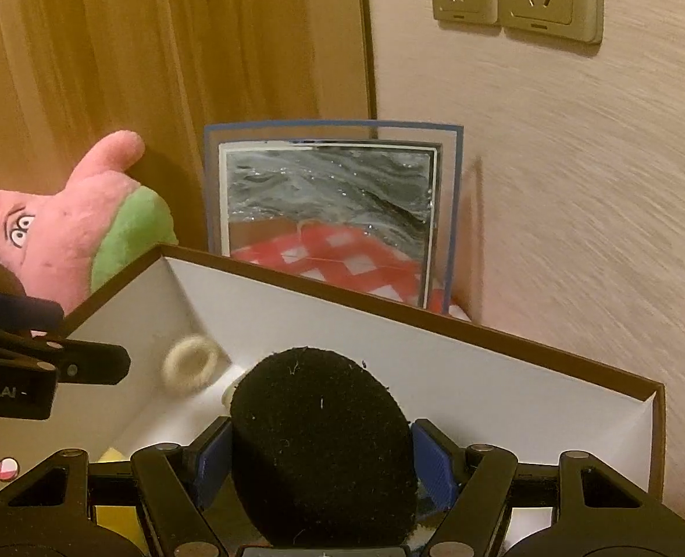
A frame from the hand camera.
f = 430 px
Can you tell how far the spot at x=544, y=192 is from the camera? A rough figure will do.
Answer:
10 in
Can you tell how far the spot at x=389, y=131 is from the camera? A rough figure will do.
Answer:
12 in
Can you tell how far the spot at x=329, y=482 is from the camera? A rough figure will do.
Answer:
4 in
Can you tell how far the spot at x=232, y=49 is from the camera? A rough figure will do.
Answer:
15 in
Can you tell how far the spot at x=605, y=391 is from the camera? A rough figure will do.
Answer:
7 in
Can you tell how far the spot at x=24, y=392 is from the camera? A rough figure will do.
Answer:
4 in
